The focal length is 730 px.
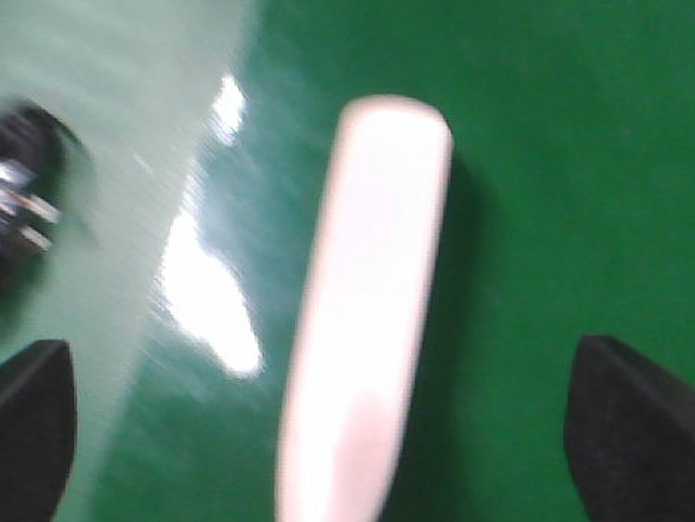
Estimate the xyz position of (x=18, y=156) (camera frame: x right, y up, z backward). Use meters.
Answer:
(-0.140, 0.045, -0.309)

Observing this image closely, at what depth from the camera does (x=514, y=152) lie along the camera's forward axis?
12.17 inches

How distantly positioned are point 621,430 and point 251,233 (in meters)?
0.22

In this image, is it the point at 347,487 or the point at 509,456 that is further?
the point at 509,456

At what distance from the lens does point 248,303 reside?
308 millimetres

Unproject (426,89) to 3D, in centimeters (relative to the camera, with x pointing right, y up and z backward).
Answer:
(3.4, 7.4, -31.7)

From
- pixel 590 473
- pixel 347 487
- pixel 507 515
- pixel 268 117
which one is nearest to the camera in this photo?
pixel 590 473

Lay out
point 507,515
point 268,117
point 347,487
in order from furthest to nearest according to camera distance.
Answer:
point 268,117, point 507,515, point 347,487

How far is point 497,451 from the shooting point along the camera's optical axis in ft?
0.96

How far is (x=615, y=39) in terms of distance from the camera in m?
0.31

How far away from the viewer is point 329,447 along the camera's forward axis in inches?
9.36

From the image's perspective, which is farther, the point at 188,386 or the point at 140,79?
the point at 140,79

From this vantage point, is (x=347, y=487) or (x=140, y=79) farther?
(x=140, y=79)

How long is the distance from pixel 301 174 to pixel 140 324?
93mm

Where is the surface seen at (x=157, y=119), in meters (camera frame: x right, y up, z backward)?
(-0.085, 0.063, -0.323)

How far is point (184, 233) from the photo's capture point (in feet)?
1.03

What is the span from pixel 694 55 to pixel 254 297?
210mm

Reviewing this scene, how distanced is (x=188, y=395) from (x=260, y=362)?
32mm

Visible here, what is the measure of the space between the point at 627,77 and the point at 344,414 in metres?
0.19

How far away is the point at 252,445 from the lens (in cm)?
30.0

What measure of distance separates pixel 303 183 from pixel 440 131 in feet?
0.26

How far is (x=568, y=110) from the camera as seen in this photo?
311 mm

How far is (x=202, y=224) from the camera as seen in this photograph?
1.030ft
